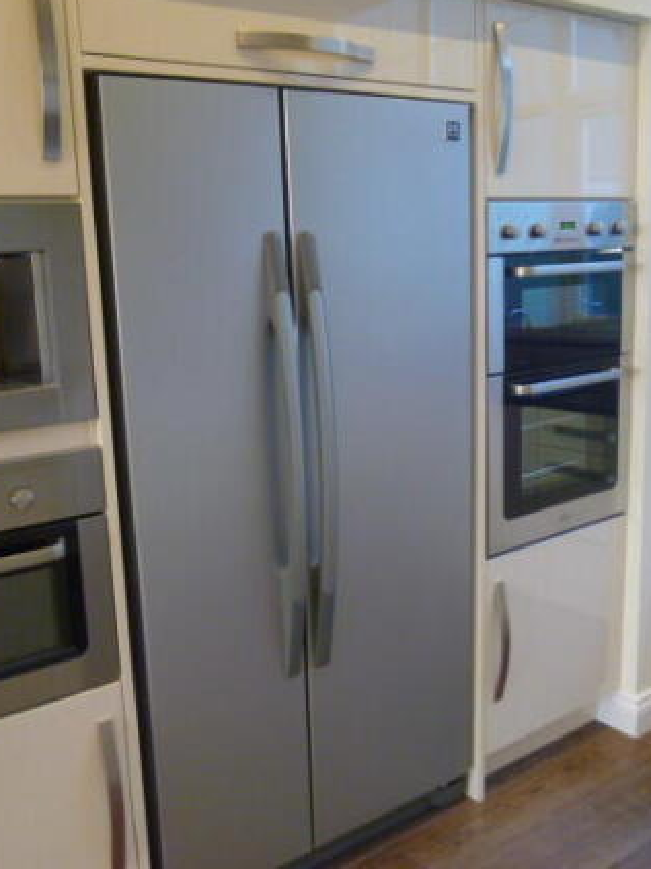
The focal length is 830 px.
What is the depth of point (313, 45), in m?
1.671
